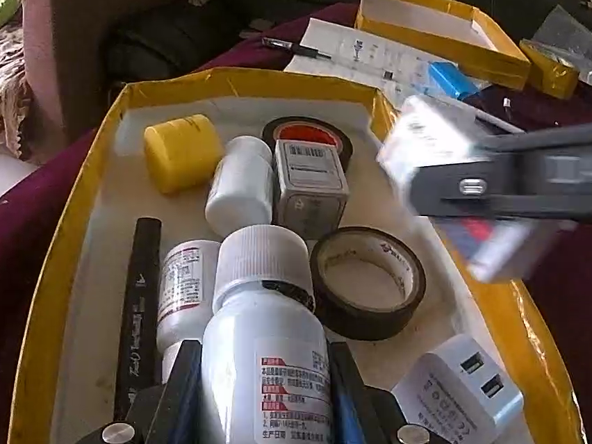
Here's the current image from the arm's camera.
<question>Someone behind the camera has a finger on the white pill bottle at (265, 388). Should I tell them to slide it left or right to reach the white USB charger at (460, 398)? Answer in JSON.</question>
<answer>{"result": "right"}</answer>
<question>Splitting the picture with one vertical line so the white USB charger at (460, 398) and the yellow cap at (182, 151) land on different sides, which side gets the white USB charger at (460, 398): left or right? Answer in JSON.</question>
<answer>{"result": "right"}</answer>
